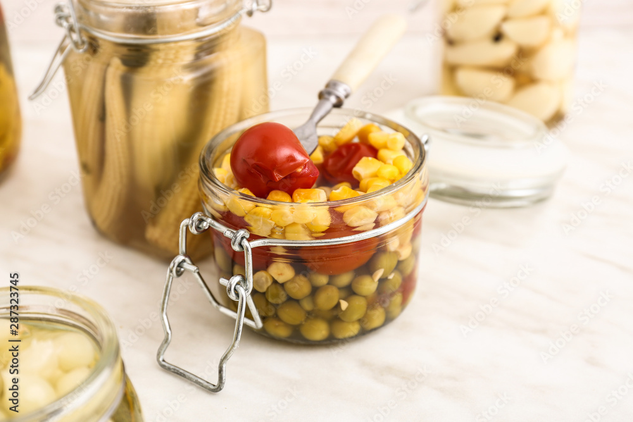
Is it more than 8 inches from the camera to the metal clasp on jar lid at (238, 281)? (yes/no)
yes
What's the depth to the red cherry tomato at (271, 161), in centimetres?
35.1
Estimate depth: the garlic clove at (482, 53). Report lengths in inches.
20.0
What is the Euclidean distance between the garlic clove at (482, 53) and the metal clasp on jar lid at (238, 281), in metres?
0.219
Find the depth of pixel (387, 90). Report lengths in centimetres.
60.4
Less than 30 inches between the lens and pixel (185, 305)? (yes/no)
yes
